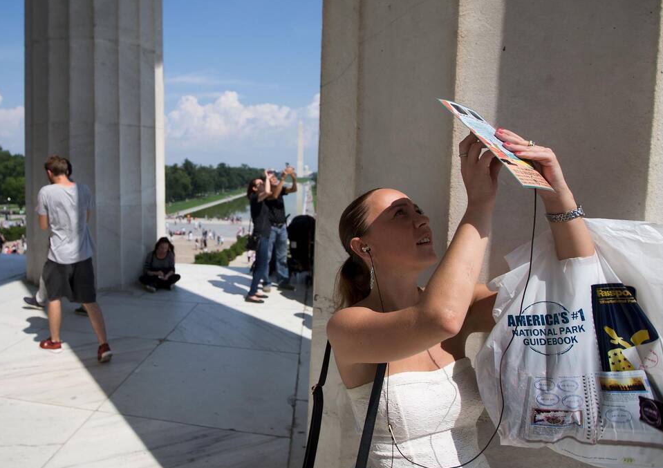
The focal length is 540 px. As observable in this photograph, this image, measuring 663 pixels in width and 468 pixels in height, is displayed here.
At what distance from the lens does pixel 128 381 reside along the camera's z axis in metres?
4.89

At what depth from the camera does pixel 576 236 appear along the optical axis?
61.2 inches

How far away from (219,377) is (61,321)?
2.77 metres

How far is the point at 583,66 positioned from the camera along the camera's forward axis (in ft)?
6.17

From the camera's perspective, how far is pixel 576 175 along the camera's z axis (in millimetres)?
1920

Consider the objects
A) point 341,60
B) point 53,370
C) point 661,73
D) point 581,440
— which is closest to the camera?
point 581,440

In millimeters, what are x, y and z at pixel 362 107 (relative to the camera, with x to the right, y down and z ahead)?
(134, -545, 2321)

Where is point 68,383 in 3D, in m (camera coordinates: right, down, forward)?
(-2.32, 1.32, 4.79)

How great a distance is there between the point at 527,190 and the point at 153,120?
8154 mm

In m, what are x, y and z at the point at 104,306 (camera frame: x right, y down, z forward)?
(-3.11, 1.00, 7.45)

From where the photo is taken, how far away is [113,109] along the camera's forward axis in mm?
8349

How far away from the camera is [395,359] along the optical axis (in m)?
1.46

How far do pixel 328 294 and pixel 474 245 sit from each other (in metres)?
1.29

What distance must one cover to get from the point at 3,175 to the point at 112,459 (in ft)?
272

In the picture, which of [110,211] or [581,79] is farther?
[110,211]

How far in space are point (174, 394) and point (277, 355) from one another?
1381mm

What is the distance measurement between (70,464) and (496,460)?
9.37ft

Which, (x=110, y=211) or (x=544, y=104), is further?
(x=110, y=211)

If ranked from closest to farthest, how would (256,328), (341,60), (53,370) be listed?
(341,60)
(53,370)
(256,328)

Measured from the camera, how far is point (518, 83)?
6.34ft

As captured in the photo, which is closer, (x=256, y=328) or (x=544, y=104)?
(x=544, y=104)

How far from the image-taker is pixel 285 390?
490 centimetres

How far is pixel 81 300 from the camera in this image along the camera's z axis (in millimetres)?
5306
